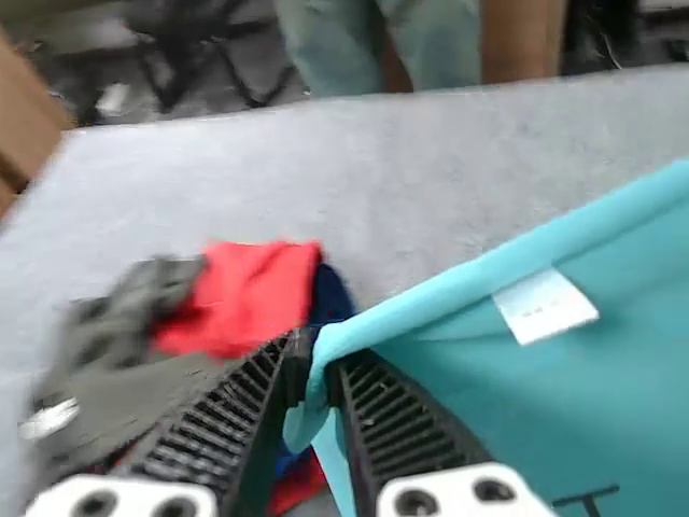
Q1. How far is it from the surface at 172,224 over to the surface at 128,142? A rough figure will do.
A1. 6 inches

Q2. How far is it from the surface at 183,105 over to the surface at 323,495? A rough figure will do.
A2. 71 inches

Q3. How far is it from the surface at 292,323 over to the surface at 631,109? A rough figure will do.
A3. 12 inches

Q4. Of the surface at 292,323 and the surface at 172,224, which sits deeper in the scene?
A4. The surface at 172,224

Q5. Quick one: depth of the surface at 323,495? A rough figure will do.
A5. 10 inches

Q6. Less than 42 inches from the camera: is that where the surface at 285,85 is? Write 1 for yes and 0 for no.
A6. 0

